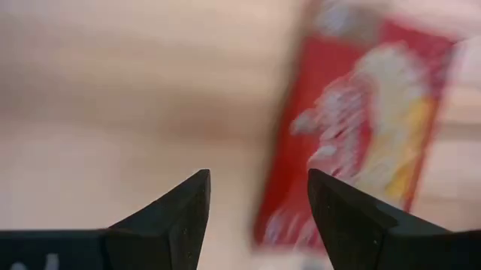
Prompt: Sideways and up-down adjustment to point the claw at the popcorn bag at (361, 109)? Round it.
Response: right by 7 centimeters / up by 2 centimeters

